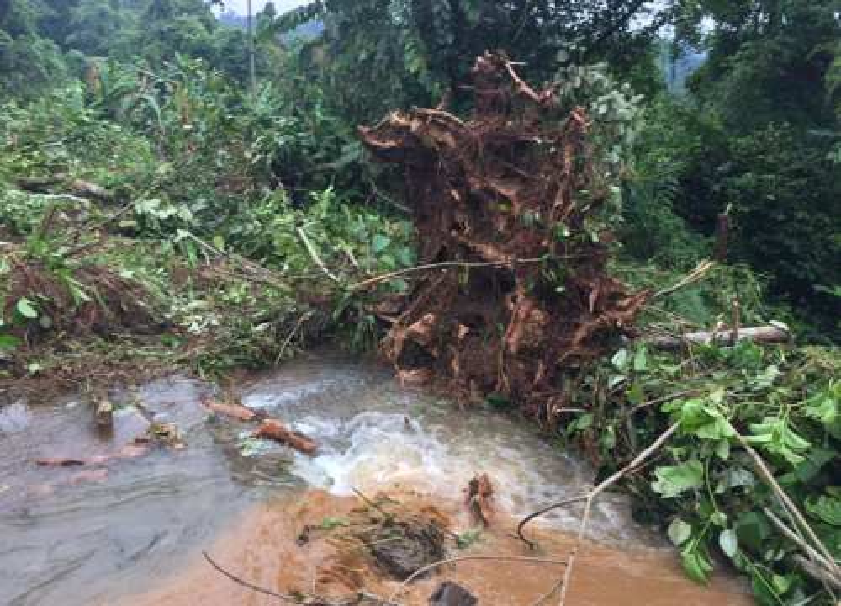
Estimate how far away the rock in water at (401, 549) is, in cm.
365.8
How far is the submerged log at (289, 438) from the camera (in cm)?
475.0
